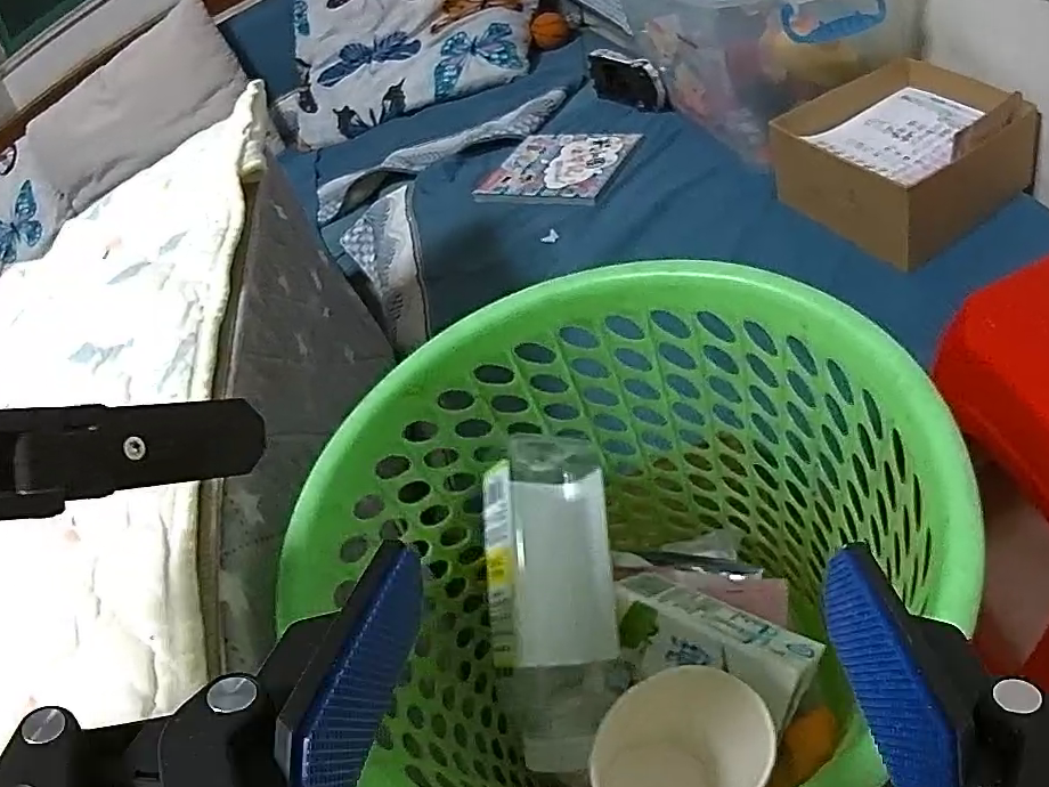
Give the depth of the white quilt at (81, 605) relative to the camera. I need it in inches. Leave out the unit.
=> 8.7
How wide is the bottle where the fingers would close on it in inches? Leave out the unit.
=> 2.4
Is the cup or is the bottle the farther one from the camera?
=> bottle
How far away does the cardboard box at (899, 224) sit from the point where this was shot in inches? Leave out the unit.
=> 25.6
